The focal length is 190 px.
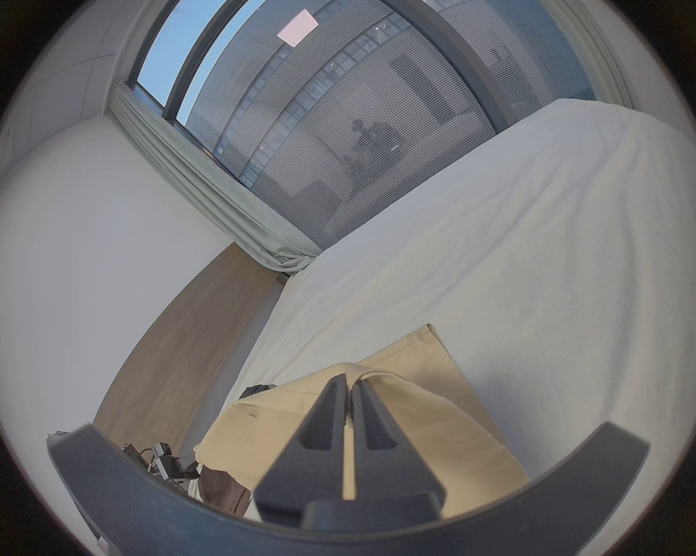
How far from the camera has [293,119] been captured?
31.81 inches

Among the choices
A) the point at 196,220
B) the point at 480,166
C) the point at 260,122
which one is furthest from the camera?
the point at 196,220

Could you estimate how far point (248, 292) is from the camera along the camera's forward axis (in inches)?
41.94

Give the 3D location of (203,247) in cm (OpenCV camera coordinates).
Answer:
(-90.1, -20.1, 100.2)

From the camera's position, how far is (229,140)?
900 millimetres

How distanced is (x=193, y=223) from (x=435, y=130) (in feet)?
5.053

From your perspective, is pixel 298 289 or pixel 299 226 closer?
pixel 298 289

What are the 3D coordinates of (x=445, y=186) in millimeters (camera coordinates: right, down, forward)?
(353, -331, 584)

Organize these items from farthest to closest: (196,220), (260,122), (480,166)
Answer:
(196,220), (260,122), (480,166)

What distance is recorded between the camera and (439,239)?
16.19 inches

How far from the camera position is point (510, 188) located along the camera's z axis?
325 mm

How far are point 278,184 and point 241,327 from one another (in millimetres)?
877

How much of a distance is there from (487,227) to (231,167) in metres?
1.407

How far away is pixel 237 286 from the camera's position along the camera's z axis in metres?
1.036

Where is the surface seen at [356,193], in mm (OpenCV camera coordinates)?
(53, -501, 1040)

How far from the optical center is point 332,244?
1271mm

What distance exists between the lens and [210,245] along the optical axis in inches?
40.98

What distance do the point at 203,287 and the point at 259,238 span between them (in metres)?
0.439

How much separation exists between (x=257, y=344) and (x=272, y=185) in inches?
37.18

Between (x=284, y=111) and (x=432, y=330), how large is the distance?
121.2cm

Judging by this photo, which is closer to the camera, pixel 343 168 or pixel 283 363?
pixel 283 363

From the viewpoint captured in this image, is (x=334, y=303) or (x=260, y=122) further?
(x=260, y=122)

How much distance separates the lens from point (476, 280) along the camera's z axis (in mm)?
269
